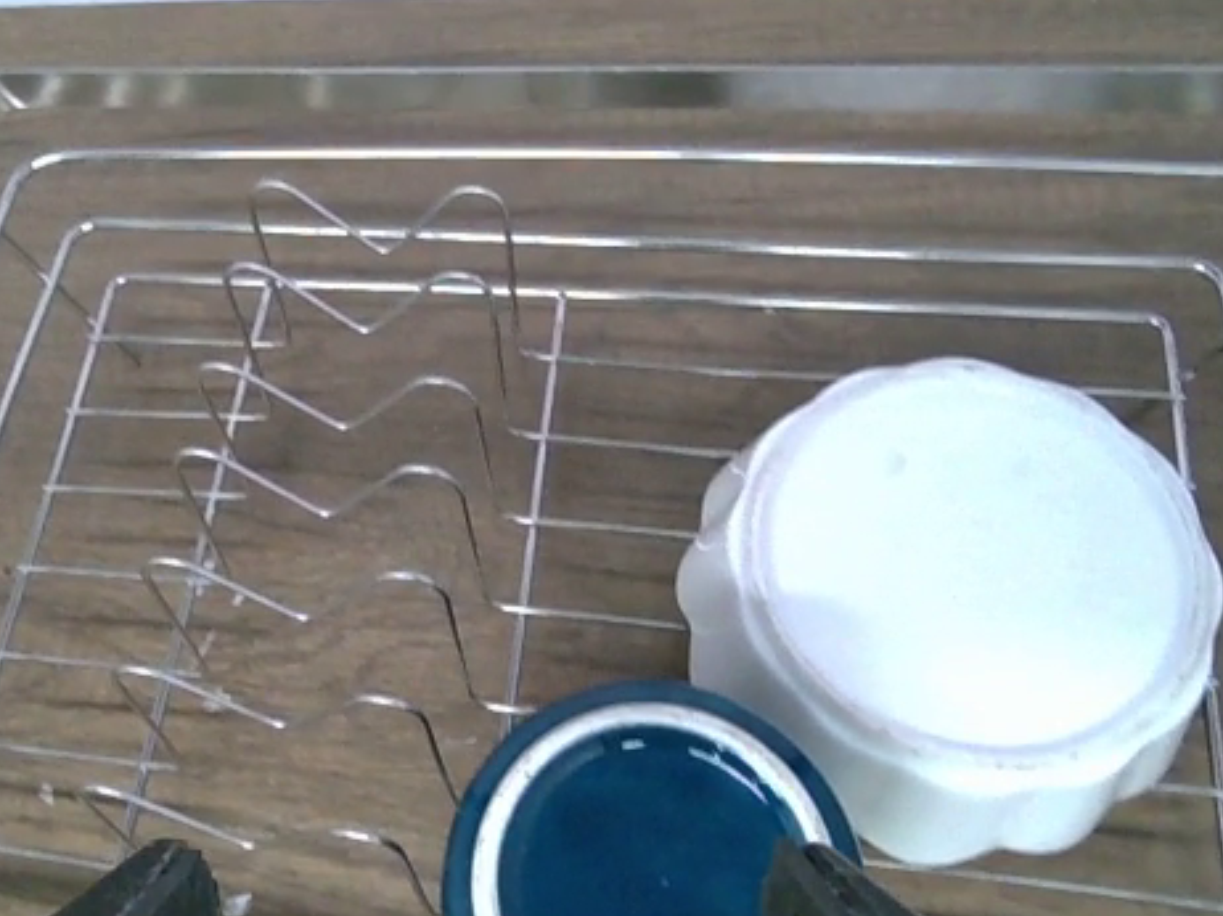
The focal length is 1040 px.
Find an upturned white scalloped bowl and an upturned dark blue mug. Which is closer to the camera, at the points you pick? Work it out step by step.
Upturned white scalloped bowl: at (967, 596), depth ≈ 25.8 cm
Upturned dark blue mug: at (649, 898), depth ≈ 20.1 cm
Comparison: 20.1 < 25.8
Answer: upturned dark blue mug
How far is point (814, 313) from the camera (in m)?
0.372
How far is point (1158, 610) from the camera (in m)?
0.251
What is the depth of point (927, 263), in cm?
37.4
